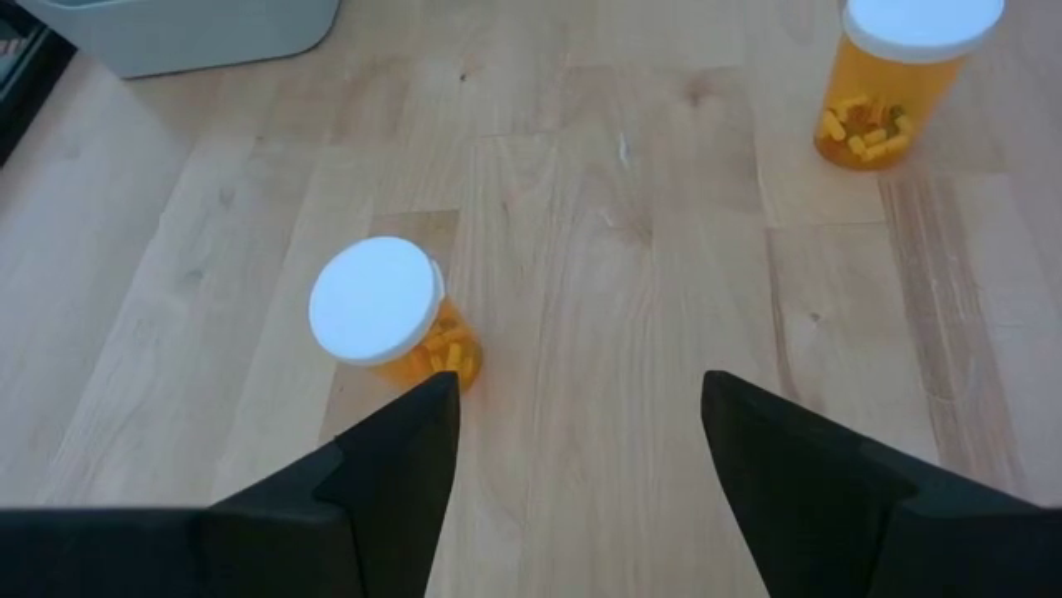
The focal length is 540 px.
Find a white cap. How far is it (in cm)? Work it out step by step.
Pixel: (377, 293)
Opposite edges: (326, 350), (423, 252)
Span in the image = sqrt((423 - 326)**2 + (350 - 252)**2) = 138 px
Physical span ~ 4.4 cm
Depth = focal length * physical span / span in the image = 540 * 4.4 / 138 = 17.2 cm
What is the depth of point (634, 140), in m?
0.263
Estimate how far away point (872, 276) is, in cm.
20.9
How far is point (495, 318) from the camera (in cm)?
23.6
